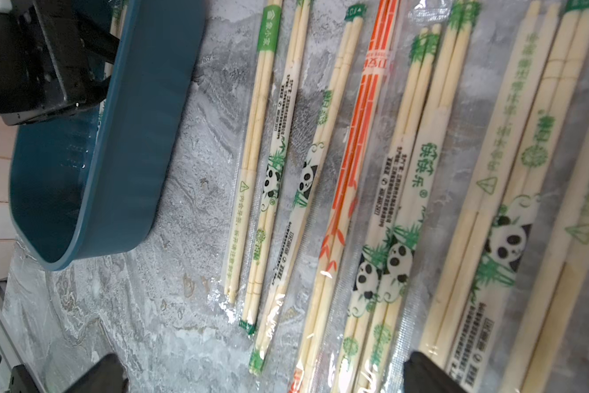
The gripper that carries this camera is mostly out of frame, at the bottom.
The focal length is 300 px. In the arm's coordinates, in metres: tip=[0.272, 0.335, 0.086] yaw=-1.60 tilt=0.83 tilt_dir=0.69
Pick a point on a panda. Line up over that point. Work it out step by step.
Panda: pixel (367, 281)
Where the gripper would land: (349, 325)
Offset right in the picture ≈ 0.009 m
Offset up in the picture ≈ 0.020 m
Picture right, in the arm's axes = (cos(yaw), sin(yaw)) = (cos(-1.60), sin(-1.60)) = (-0.029, -1.000)
Picture up, in the arm's axes = (-sin(yaw), cos(yaw)) = (1.000, -0.029)
Move = offset right × picture right + offset up × picture up = 0.009 × (-0.029, -1.000) + 0.020 × (1.000, -0.029) = (0.020, -0.010) m
New position = tip + move = (0.272, 0.335) + (0.020, -0.010) = (0.292, 0.325) m
Length of the move = √(0.020² + (-0.010)²) = 0.022 m
Lined up before the move (within 0.02 m)? 0.022 ≥ 0.02, so no
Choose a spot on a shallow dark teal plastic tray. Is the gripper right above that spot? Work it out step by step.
Shallow dark teal plastic tray: pixel (78, 158)
Where the gripper would land: (349, 325)
Offset right in the picture ≈ -0.287 m
Offset up in the picture ≈ 0.121 m
Picture right, in the arm's axes = (cos(yaw), sin(yaw)) = (cos(-1.60), sin(-1.60)) = (-0.029, -1.000)
Picture up, in the arm's axes = (-sin(yaw), cos(yaw)) = (1.000, -0.029)
Move = offset right × picture right + offset up × picture up = -0.287 × (-0.029, -1.000) + 0.121 × (1.000, -0.029) = (0.129, 0.283) m
New position = tip + move = (0.272, 0.335) + (0.129, 0.283) = (0.401, 0.618) m
Length of the move = √(0.129² + 0.283²) = 0.311 m
Lined up (within 0.02 m)? 0.311 ≥ 0.02, so no
